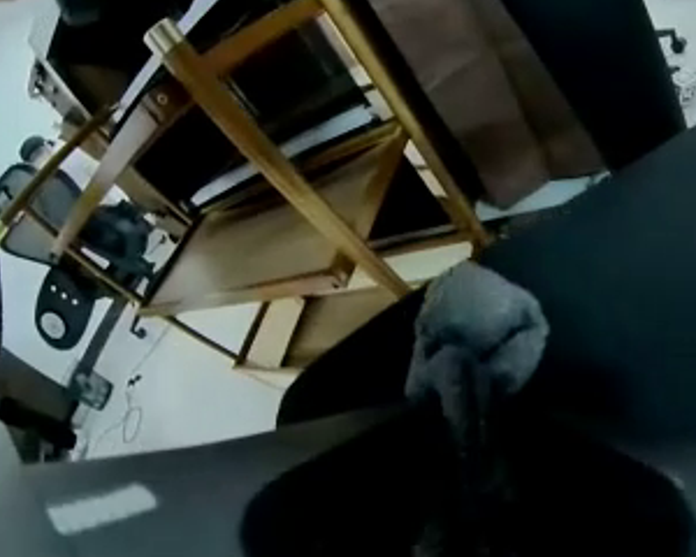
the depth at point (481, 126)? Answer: ~19.2in
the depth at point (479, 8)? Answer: ~14.6in
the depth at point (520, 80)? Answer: ~16.8in
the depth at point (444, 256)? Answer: ~27.3in
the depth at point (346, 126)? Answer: ~22.0in
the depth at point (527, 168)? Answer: ~21.2in
